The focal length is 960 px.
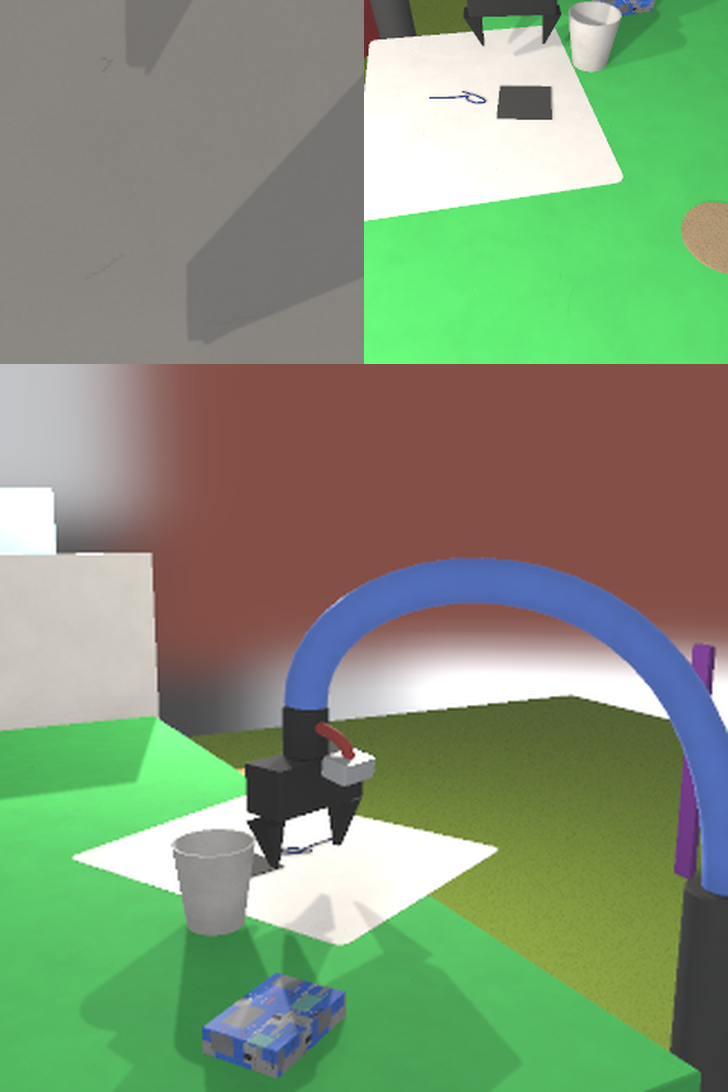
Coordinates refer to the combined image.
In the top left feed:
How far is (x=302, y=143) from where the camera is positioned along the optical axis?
149mm

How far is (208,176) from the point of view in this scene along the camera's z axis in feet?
0.49

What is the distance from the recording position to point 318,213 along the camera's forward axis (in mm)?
150

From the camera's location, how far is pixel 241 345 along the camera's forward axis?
0.504 ft

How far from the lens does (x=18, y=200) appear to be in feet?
0.50
